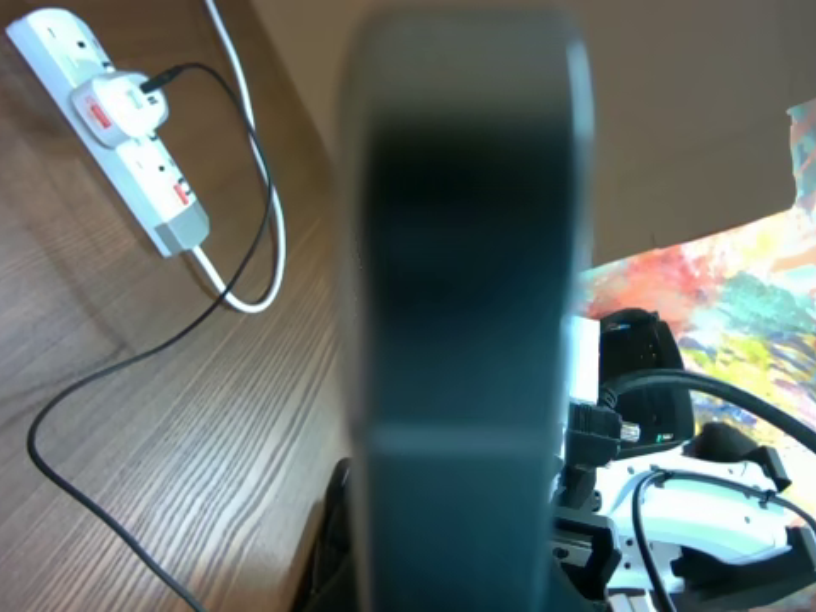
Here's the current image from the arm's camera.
**depth from camera for the plug seen at (123, 111)
I need it in centimetres. No need to be exact.**
approx. 41 centimetres

**alignment move for the plug seen at (123, 111), in centimetres? No need to be exact.**
left by 25 centimetres and up by 2 centimetres

